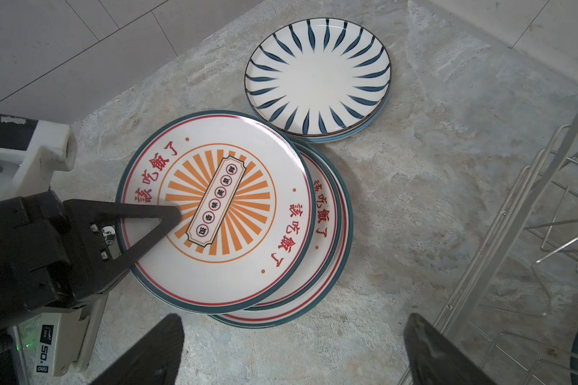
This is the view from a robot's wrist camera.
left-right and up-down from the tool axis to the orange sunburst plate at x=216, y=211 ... left by 67mm / down by 37mm
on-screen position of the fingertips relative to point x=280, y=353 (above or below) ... above
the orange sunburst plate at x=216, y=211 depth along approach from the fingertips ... 142mm
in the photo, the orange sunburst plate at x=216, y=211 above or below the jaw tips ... above
